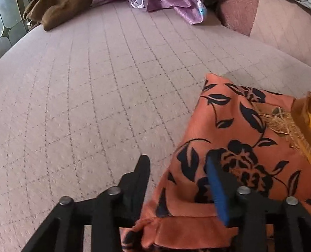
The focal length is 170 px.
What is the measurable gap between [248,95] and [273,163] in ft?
0.331

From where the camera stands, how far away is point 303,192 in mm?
113

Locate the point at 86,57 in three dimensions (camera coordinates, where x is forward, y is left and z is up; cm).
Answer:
(23.9, 11.5, 10.9)

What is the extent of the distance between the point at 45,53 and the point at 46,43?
5.0 centimetres

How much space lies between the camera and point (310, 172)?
12.2cm

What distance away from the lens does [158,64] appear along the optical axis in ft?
0.746

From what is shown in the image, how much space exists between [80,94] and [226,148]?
17.9cm

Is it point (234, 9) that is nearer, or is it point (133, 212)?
point (133, 212)

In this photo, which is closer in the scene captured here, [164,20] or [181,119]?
[181,119]

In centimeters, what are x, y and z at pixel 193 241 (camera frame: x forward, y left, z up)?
(9.5, -2.4, -8.3)

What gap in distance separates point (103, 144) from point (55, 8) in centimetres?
44.7

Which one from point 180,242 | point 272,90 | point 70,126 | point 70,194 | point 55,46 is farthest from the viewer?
point 55,46

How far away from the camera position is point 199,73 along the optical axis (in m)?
0.219

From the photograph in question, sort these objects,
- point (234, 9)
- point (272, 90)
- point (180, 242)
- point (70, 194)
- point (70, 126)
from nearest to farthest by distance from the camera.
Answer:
point (180, 242)
point (70, 194)
point (70, 126)
point (272, 90)
point (234, 9)

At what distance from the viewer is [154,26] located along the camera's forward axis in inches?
11.73

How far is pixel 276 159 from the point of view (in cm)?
13.7

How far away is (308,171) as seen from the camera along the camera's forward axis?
0.405 ft

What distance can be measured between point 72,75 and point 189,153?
0.642 feet

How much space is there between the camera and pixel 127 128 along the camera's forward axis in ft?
0.554

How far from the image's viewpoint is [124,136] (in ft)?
0.536

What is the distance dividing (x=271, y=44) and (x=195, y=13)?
228 mm

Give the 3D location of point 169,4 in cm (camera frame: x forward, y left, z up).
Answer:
(29.1, -2.1, 26.5)

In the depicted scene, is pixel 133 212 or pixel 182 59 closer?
pixel 133 212
